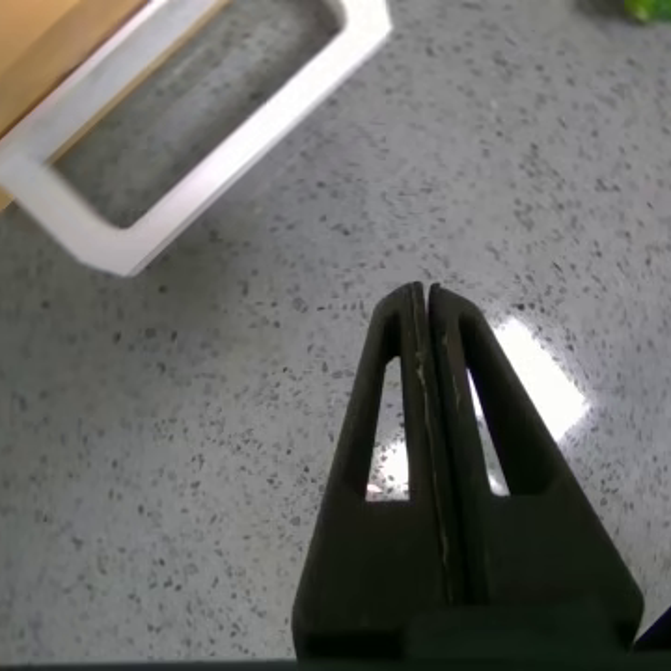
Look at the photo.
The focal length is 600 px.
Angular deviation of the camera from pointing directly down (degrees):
7
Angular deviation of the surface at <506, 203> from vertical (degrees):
90
